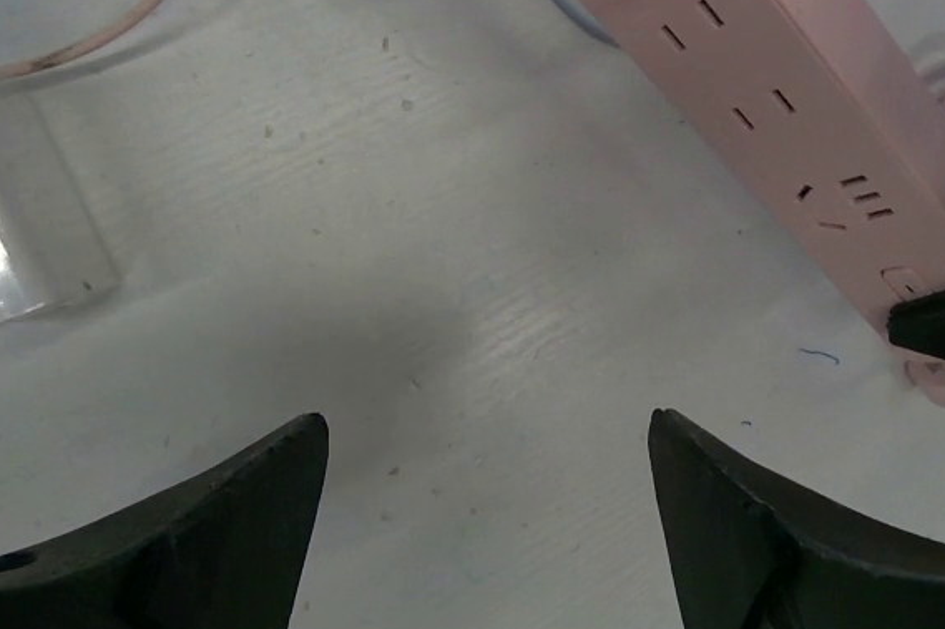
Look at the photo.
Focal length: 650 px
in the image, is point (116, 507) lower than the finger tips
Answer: Yes.
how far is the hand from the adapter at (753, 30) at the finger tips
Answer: 4.2 inches.
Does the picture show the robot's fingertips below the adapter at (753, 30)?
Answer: Yes.
